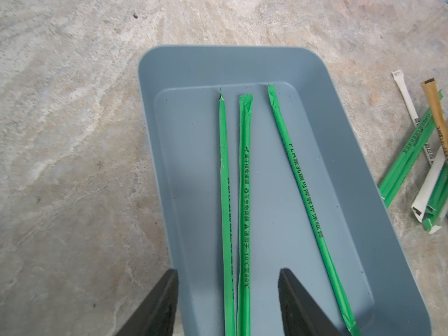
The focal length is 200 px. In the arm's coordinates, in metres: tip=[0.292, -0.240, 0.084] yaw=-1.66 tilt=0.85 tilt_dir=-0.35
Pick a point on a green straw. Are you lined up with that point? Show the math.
Green straw: at (344, 308)
Where the gripper would land, going straight down: (207, 261)
Error right in the picture ≈ 0.122 m
Error up in the picture ≈ -0.038 m
Picture right, in the arm's axes = (cos(yaw), sin(yaw)) = (cos(-1.66), sin(-1.66)) = (-0.089, -0.996)
Picture up, in the arm's axes = (-sin(yaw), cos(yaw)) = (0.996, -0.089)
Move = error right · picture right + error up · picture up = 0.122 · (-0.089, -0.996) + (-0.038) · (0.996, -0.089) = (-0.049, -0.118) m
Goal = tip + move = (0.292, -0.240) + (-0.049, -0.118) = (0.243, -0.358) m
Length of the move = √((-0.049)² + (-0.118)²) = 0.128 m
Lined up (within 0.02 m)? 0.128 ≥ 0.02, so no
